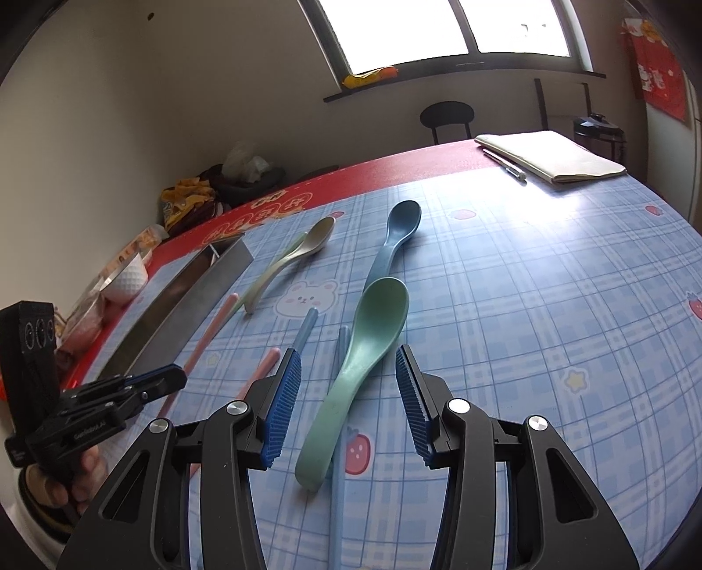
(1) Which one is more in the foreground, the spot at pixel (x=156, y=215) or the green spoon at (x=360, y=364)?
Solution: the green spoon at (x=360, y=364)
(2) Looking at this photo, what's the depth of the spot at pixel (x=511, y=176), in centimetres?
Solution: 29.7 centimetres
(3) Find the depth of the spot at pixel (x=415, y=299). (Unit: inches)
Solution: 7.9 inches
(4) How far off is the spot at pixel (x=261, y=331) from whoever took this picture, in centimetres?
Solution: 23.8 centimetres
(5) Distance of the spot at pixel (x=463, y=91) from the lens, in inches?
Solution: 35.0 inches
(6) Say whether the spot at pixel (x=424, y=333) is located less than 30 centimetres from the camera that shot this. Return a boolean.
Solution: true
